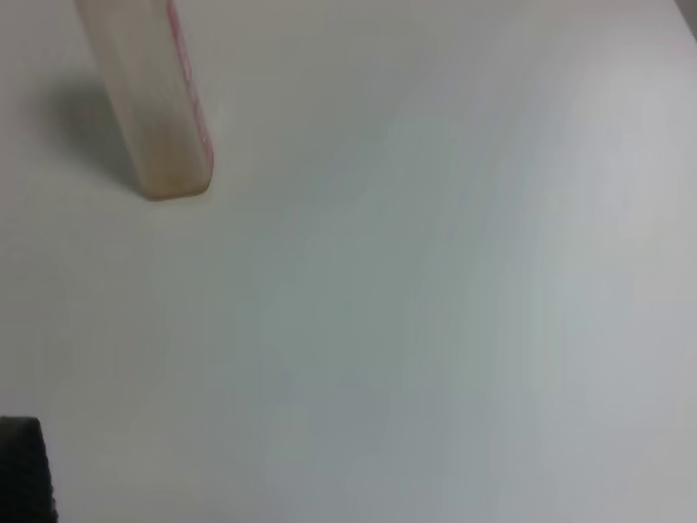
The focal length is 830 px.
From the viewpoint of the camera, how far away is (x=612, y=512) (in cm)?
34.1

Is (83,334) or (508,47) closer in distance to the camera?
(83,334)

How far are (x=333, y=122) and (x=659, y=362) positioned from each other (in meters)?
0.23

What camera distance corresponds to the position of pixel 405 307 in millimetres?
414

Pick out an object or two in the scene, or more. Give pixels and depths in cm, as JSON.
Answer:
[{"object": "bottle", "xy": [146, 79], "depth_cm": 40.0}]

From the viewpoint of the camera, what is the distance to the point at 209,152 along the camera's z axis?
1.531ft

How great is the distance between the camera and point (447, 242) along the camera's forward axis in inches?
17.34

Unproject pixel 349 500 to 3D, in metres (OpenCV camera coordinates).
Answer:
(0.001, 0.101, 0.350)

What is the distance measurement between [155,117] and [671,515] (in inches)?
11.75

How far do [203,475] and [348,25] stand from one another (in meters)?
0.33

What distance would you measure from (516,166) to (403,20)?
0.16m

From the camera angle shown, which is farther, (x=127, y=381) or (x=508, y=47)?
(x=508, y=47)

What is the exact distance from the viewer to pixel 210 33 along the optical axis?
56.8cm

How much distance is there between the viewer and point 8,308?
423mm

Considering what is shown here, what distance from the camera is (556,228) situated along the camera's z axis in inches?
17.47

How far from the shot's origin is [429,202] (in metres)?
0.46

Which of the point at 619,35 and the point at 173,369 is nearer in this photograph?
the point at 173,369

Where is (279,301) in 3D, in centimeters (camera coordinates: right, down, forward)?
(-3.5, 2.0, 41.9)
